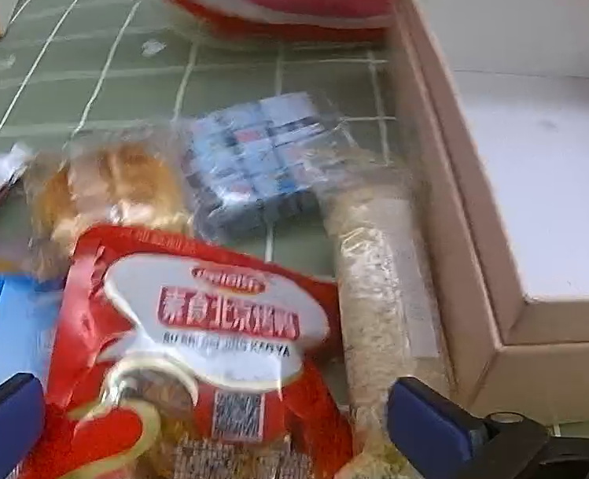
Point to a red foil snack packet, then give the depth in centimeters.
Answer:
[206,383], 14.9 centimeters

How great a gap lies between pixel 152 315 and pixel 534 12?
246 mm

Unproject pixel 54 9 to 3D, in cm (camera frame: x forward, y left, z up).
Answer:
(37.4, 16.8, 16.8)

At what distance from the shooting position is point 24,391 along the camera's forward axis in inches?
4.54

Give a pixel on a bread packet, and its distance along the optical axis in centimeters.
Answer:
(112, 185), 20.9 centimeters

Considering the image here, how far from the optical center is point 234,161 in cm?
24.0

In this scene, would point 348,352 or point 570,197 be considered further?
point 570,197

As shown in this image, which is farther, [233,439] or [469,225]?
[469,225]

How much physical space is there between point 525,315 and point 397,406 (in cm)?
3.7

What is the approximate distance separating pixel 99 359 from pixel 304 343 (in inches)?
2.39

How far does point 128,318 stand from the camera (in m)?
0.156

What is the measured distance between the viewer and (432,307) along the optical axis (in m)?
0.185

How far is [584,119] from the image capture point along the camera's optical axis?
0.896 ft

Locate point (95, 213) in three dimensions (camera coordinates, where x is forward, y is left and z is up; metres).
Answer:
(0.199, 0.070, 0.009)

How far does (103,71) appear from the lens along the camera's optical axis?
313mm

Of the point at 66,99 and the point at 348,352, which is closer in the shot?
the point at 348,352

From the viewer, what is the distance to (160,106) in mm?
287

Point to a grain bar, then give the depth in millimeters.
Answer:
(372, 281), 185 millimeters

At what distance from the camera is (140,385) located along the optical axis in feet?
0.471

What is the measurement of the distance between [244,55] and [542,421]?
242 mm
